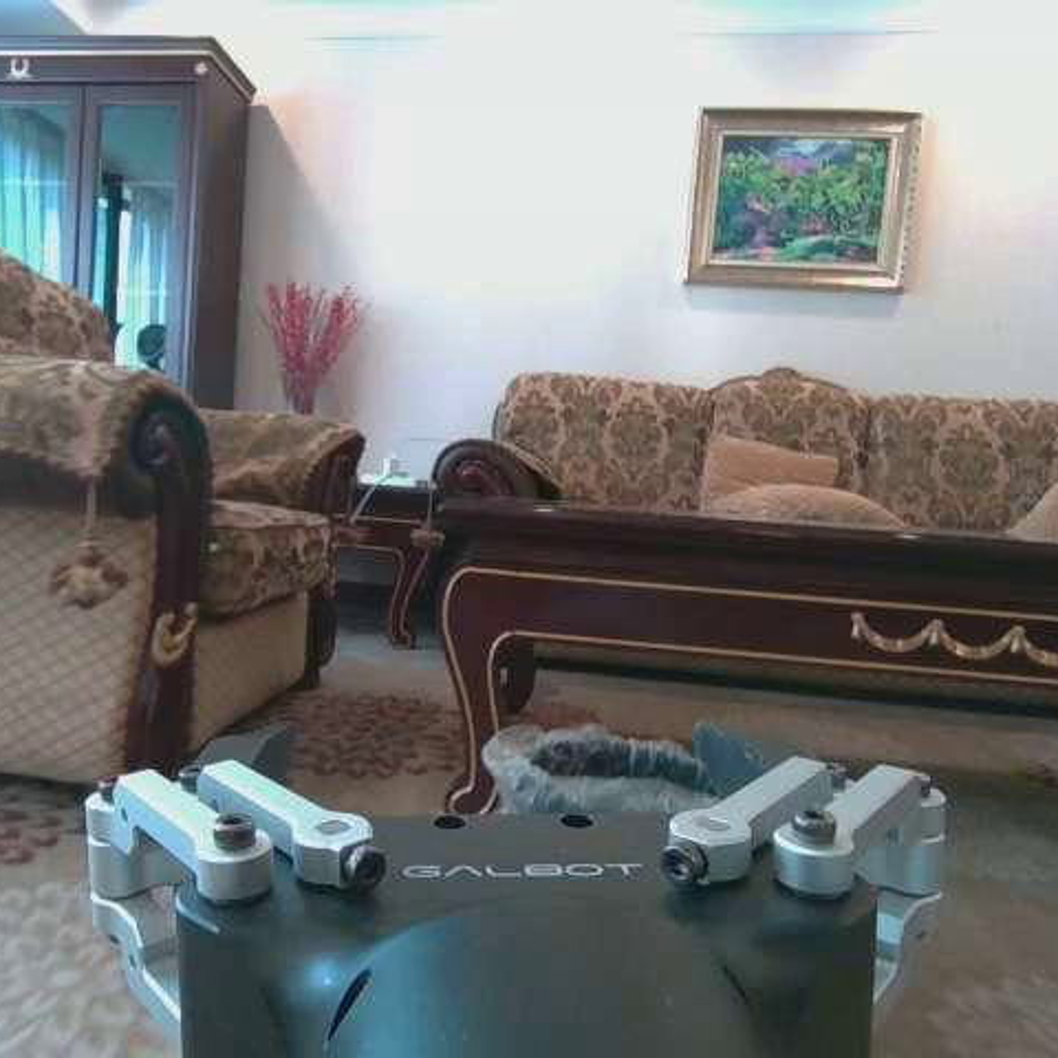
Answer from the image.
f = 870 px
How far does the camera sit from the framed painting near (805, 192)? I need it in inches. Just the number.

127.8

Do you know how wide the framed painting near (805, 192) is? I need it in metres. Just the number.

0.789

